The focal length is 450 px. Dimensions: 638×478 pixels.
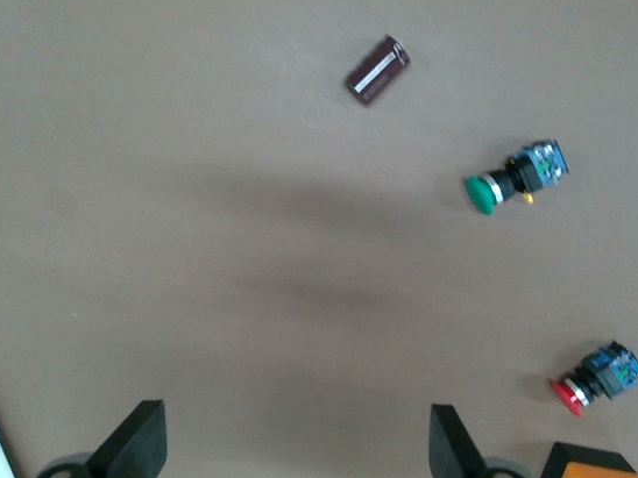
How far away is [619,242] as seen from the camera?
16.25 inches

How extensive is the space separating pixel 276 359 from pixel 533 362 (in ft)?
0.862

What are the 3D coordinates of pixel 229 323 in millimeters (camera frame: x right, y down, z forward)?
(-90, 86, 458)

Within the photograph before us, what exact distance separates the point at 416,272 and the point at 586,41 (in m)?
0.246

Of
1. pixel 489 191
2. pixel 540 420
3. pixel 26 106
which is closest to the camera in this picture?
pixel 489 191

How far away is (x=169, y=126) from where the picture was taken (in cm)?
41.4

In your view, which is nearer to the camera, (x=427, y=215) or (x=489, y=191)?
(x=489, y=191)

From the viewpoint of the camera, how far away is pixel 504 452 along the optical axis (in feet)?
1.558

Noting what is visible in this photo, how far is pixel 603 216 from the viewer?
40.8 centimetres

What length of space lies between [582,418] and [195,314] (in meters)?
0.419

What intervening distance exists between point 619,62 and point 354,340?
344 mm

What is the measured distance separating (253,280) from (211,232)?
62 mm

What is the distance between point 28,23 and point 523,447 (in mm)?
633

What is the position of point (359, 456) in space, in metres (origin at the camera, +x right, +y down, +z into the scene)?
(0.044, 0.240, 0.487)

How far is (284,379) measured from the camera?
1.540 ft

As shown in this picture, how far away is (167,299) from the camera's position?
1.495 ft

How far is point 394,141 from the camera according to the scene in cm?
40.4

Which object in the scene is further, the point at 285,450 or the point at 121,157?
the point at 285,450

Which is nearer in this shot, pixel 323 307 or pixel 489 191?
pixel 489 191

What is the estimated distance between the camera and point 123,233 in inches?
17.37

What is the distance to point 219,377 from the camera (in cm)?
47.3

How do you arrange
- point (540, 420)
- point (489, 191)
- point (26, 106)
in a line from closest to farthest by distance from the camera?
point (489, 191), point (26, 106), point (540, 420)

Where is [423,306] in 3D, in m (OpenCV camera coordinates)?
(0.103, 0.067, 0.441)
